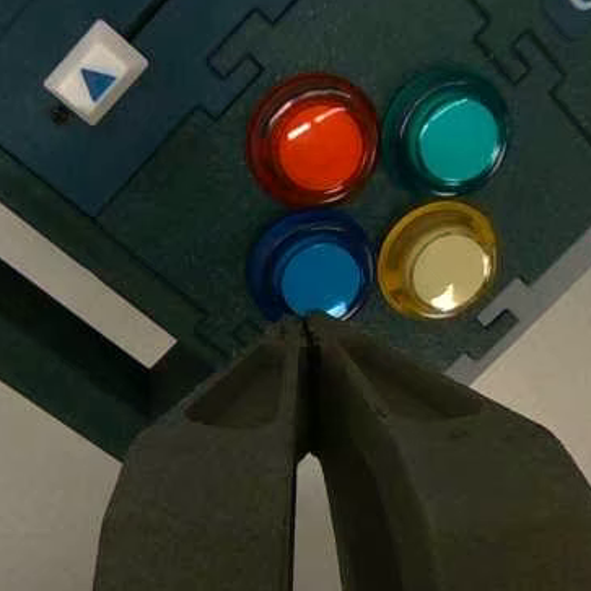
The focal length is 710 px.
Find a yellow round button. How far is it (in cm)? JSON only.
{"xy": [440, 259], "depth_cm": 17.8}
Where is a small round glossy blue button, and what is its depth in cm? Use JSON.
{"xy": [311, 269], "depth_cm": 17.2}
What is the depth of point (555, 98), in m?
0.177
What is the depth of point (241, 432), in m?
0.086
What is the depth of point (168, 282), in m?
0.177
